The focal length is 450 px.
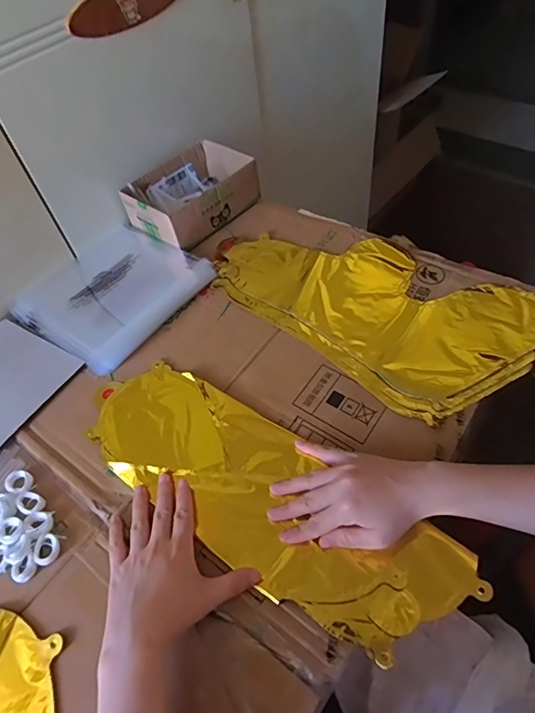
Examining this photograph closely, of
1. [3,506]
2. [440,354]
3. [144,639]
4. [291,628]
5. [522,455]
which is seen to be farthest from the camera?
[522,455]

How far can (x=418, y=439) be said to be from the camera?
48.6 centimetres

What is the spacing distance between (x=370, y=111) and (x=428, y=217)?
0.929 meters

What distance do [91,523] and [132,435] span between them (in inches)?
3.81

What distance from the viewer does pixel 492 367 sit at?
1.748 feet

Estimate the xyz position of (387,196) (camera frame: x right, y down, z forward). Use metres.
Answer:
(0.532, -0.712, 2.007)

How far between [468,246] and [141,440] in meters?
2.038

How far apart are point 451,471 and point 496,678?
0.827ft

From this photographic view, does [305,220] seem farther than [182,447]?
Yes

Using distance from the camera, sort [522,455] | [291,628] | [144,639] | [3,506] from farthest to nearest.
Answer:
1. [522,455]
2. [3,506]
3. [291,628]
4. [144,639]

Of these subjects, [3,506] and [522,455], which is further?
[522,455]

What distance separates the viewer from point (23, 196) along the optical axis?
62.1 cm

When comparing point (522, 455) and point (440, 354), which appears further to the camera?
point (522, 455)

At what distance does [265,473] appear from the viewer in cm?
47.0

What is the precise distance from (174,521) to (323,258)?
40.9 cm

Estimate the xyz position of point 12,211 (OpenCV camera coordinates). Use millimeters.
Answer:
(-352, -201, 623)

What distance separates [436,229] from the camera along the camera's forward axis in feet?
6.934

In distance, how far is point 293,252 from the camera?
0.666m

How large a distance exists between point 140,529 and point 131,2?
65.4 cm

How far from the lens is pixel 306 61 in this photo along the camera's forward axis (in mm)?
1159

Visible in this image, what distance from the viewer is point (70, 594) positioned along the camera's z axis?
16.35 inches

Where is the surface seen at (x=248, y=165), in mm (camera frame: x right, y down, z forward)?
(-30, -300, 709)

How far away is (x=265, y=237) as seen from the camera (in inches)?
27.32
